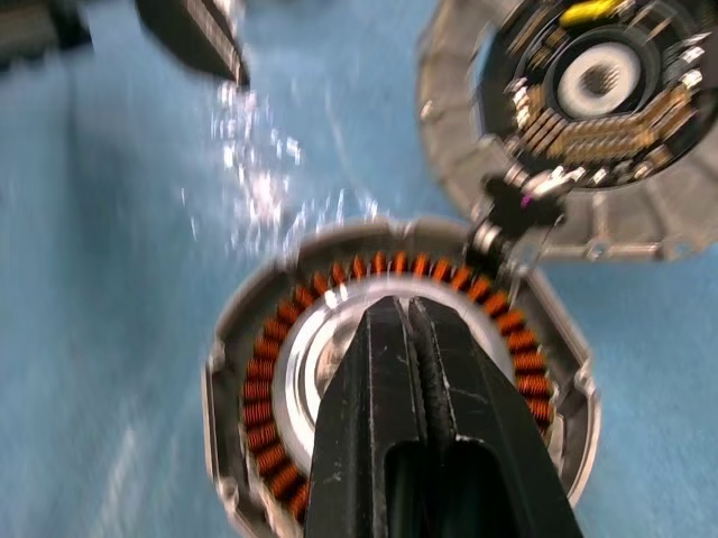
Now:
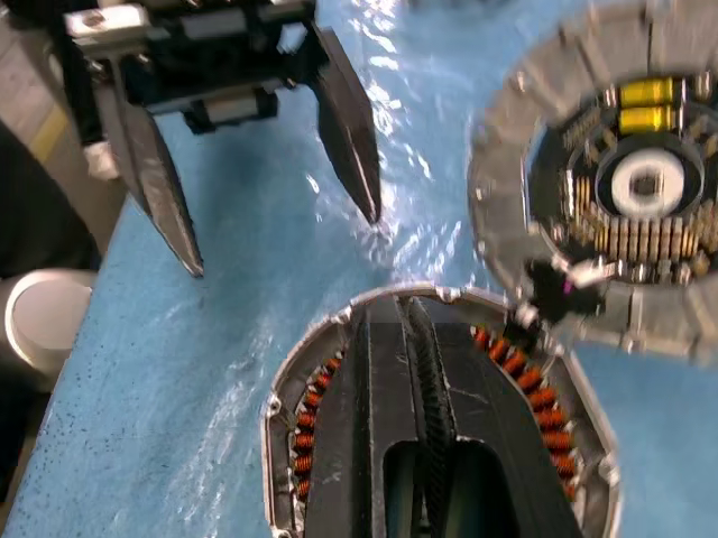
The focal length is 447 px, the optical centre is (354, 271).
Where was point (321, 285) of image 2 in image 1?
[211, 287]
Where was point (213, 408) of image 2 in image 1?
[111, 459]
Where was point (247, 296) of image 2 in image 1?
[127, 323]
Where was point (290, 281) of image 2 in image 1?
[174, 294]
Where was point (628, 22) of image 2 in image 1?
out of view
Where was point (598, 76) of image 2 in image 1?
out of view
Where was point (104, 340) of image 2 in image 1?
out of view
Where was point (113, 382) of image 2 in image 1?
out of view
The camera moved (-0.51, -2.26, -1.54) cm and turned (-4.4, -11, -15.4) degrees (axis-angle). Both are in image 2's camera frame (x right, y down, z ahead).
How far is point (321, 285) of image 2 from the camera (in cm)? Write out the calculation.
Match in image 1: (211, 287)
Lens distortion: small
With the camera's turn undone = (211, 287) rotated by (4.4, 11, 15.4) degrees = (305, 227)
Shift in y = 227 - 285 = -58 px
Pixels from centre = 227 - 271 = -44 px
Depth = (focal length * move down - pixels from centre * move ahead) / shift = (447 * (-2.26) - (-44) * (-1.54)) / (-58) = (-1010.22 - 67.76) / (-58) = -1077.98 / (-58) = 18.6 cm
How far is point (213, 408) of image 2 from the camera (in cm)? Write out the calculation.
Match in image 1: (111, 459)
Lens distortion: small
With the camera's turn undone = (111, 459) rotated by (4.4, 11, 15.4) degrees = (185, 354)
Shift in y = 354 - 408 = -54 px
Pixels from centre = 354 - 271 = 83 px
Depth = (focal length * move down - pixels from centre * move ahead) / shift = (447 * (-2.26) - 83 * (-1.54)) / (-54) = (-1010.22 - (-127.82)) / (-54) = -882.4 / (-54) = 16.3 cm
